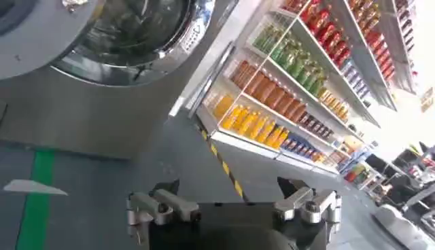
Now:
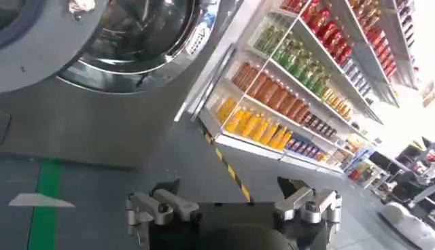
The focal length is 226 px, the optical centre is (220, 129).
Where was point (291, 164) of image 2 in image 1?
[287, 164]
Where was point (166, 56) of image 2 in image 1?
[162, 51]
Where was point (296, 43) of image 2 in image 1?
[295, 43]
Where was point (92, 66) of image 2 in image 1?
[90, 58]
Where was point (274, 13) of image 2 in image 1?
[274, 13]
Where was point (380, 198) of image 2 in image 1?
[374, 200]
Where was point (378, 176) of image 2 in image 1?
[374, 179]
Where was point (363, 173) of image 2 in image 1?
[359, 175]
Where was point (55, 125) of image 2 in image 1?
[51, 115]
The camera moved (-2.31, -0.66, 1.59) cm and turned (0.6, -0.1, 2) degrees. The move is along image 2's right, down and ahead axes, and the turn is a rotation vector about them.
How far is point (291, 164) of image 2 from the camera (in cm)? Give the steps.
Same point in image 1: (287, 164)
Lens distortion: small
Without the rotation = (287, 164) rotated by (-0.6, 0.1, -2) degrees = (289, 164)
Parallax in x = 289 - 291 = -2 px, too small to triangulate
Depth by eye ≈ 270.8 cm
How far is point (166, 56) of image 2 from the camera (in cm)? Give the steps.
Same point in image 1: (162, 51)
Lens distortion: small
Without the rotation = (162, 51) rotated by (-0.6, 0.1, -2) degrees = (160, 56)
Parallax in x = 160 - 166 = -6 px, too small to triangulate
Depth by eye ≈ 68.5 cm
